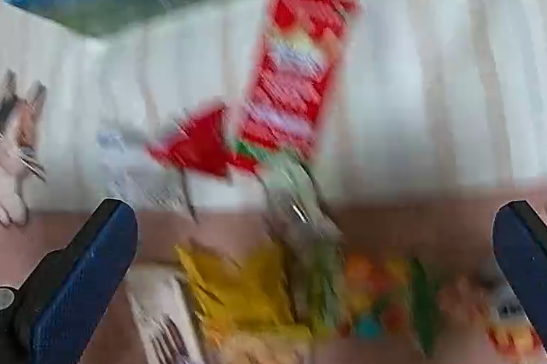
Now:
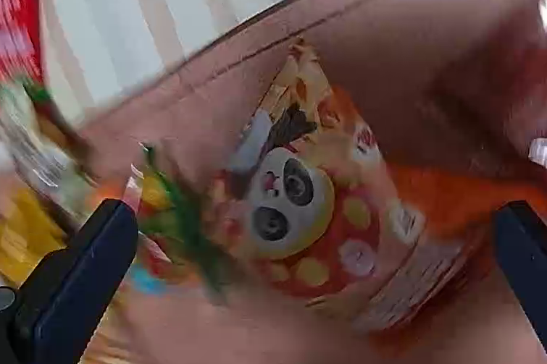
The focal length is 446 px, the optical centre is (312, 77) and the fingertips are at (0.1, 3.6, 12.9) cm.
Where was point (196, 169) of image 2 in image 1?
[447, 264]
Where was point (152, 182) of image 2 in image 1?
[400, 263]
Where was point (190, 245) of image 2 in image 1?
[415, 310]
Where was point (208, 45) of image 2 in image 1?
[483, 191]
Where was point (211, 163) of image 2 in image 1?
[463, 263]
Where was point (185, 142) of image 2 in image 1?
[442, 246]
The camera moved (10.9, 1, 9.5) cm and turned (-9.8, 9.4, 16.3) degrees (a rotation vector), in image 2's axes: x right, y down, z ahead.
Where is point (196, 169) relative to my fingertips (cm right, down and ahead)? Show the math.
Match in image 1: (447, 264)
Lens distortion: too large to triangulate
Depth ~ 18.4 cm
Right of the camera ~ -5.0 cm
Down from the camera ~ 3.9 cm
Offset = (right, down, depth) - fingertips = (-5.0, 3.9, 18.4) - (0.1, 3.6, 12.9) = (-5.1, 0.3, 5.5) cm
Is that point where the fingertips would close? no
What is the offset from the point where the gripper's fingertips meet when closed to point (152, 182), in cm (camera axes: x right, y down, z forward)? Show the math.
Match in image 1: (400, 263)
Lens distortion: too large to triangulate
Depth ~ 18.9 cm
Right of the camera ~ -7.3 cm
Down from the camera ~ 4.8 cm
Offset = (right, down, depth) - fingertips = (-7.3, 4.8, 18.9) - (0.1, 3.6, 12.9) = (-7.4, 1.2, 6.0) cm
Is that point where the fingertips would close? no
